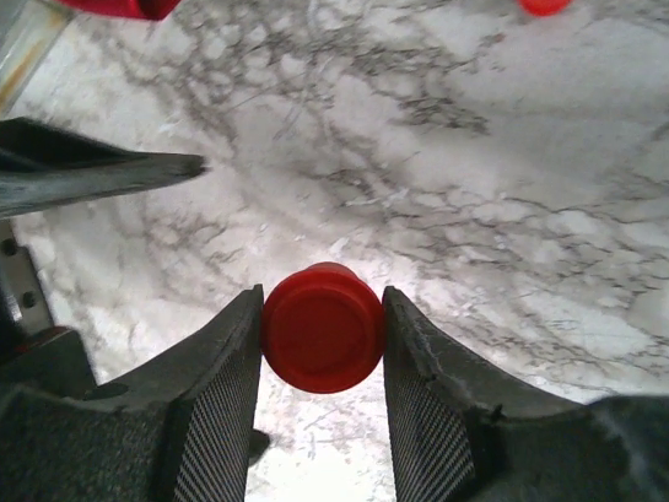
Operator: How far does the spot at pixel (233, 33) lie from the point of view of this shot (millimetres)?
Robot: 422
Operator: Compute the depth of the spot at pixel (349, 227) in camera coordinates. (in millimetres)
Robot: 358
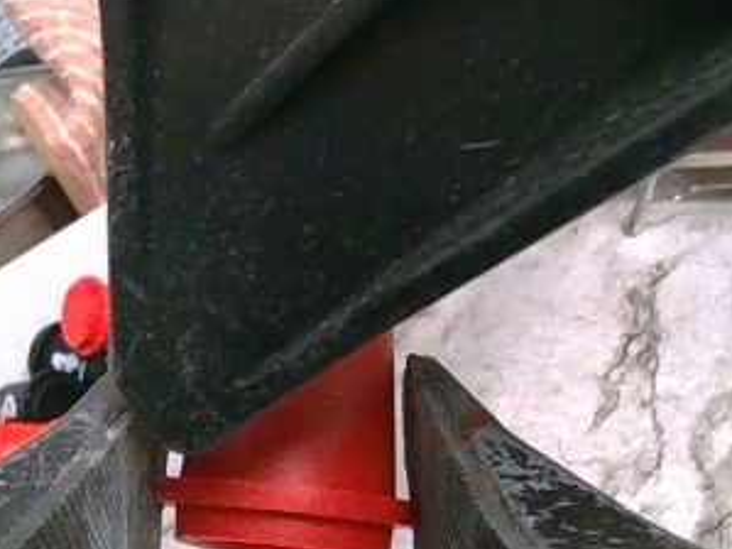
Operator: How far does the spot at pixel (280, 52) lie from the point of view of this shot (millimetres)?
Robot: 85
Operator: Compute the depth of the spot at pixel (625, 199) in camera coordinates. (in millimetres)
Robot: 476
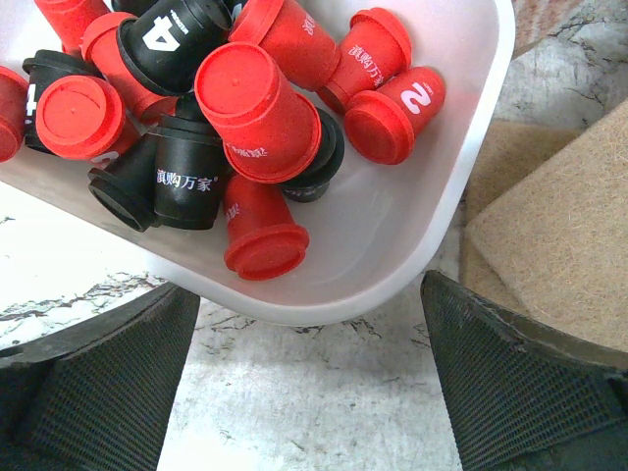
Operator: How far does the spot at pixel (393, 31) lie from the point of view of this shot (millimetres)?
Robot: 170
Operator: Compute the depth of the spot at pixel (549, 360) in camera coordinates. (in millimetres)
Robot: 69
